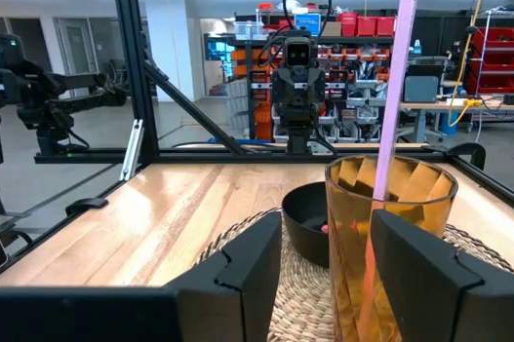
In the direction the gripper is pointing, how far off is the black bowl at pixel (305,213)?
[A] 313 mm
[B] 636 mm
A
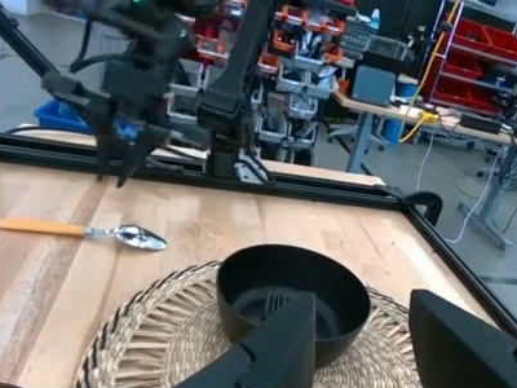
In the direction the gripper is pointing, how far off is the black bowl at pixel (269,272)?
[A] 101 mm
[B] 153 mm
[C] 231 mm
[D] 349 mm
D
